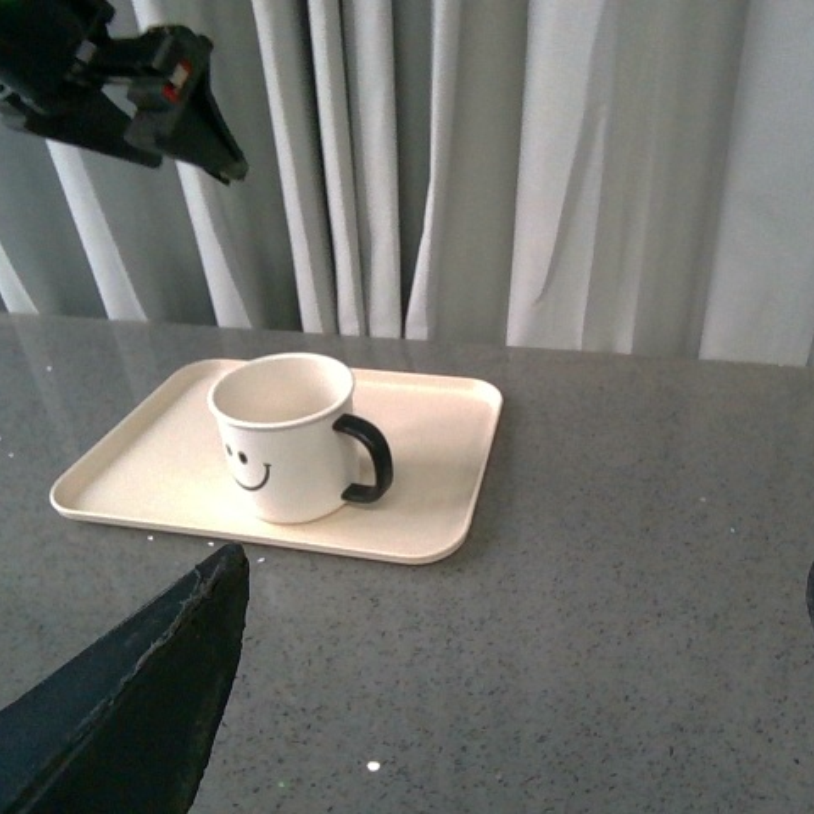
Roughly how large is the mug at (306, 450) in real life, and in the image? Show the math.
True size ~ 12.1 cm
Edges: (275, 354), (327, 514)
Size in pixels = sqrt((327 - 275)**2 + (514 - 354)**2) = 168 px
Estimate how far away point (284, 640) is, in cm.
38.2
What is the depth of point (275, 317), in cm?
75.7
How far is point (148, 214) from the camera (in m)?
0.715
